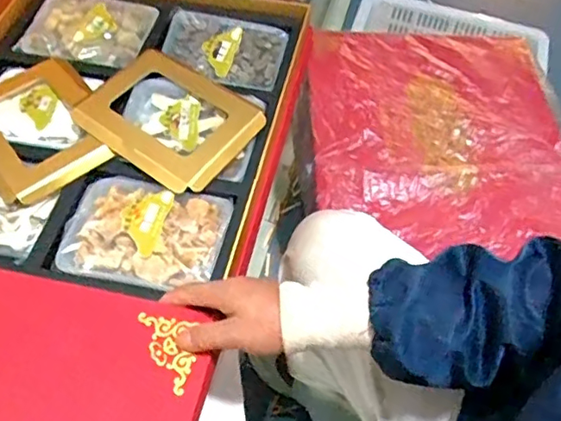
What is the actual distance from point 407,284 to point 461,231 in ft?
1.350

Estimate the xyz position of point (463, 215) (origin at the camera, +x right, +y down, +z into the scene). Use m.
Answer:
(0.260, 0.007, 0.804)

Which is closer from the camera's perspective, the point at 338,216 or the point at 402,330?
the point at 402,330

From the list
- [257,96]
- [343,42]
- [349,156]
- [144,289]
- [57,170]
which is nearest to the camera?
[144,289]

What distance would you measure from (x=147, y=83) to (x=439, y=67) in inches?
21.36

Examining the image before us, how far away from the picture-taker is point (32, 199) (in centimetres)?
62.9

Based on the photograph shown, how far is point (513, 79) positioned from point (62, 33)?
2.405 ft

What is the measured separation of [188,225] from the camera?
23.98 inches

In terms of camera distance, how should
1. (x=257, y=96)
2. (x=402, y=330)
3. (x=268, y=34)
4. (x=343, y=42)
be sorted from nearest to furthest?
1. (x=402, y=330)
2. (x=257, y=96)
3. (x=268, y=34)
4. (x=343, y=42)

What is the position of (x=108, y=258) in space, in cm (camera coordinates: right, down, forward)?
(-17.8, 5.0, 58.4)

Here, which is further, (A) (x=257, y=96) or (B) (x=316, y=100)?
(B) (x=316, y=100)

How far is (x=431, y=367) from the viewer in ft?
1.327

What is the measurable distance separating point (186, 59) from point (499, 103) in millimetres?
538

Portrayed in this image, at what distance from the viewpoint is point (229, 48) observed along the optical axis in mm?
777

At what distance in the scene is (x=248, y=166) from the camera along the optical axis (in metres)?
0.649

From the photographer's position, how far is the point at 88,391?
448mm

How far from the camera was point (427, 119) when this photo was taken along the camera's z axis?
936 millimetres

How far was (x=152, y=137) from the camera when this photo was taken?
650mm

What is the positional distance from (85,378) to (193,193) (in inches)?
9.56

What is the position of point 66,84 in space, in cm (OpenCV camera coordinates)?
(-27.0, -15.8, 71.1)

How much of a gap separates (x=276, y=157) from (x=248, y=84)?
0.585ft

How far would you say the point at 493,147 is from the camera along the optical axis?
90.5 cm

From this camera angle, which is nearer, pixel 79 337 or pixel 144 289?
pixel 79 337
